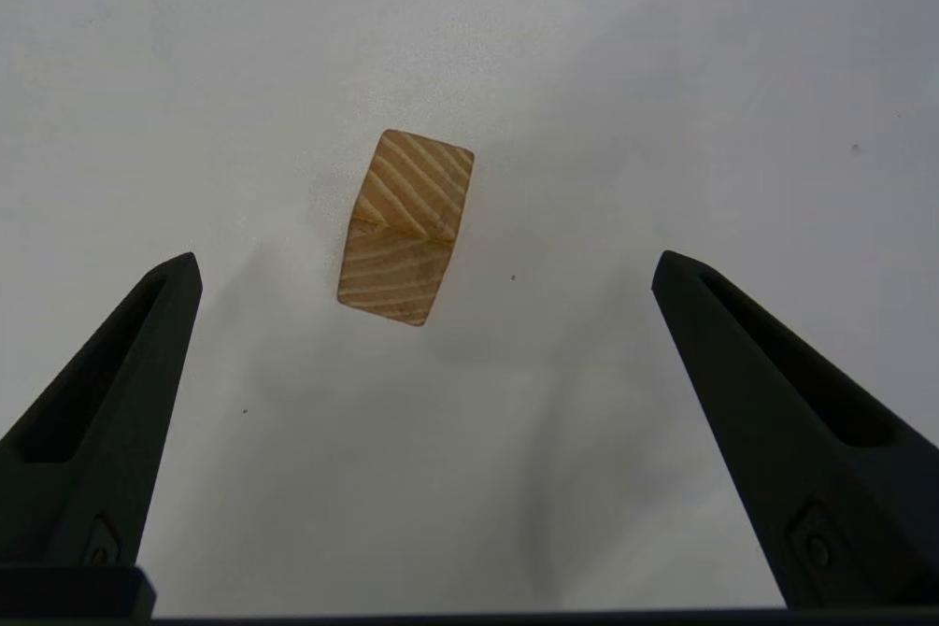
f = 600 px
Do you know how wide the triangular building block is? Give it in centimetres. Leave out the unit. 2.4
